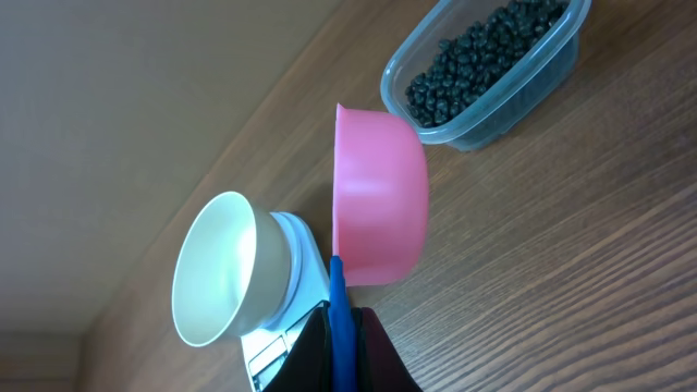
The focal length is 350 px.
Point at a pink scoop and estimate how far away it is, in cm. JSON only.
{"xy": [381, 174], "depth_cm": 12.3}
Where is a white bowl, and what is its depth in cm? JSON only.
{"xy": [233, 262], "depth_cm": 45.1}
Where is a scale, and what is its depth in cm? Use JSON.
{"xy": [269, 341], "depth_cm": 39.9}
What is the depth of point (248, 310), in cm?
33.3
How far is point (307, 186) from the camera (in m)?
0.478
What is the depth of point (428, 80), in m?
0.313
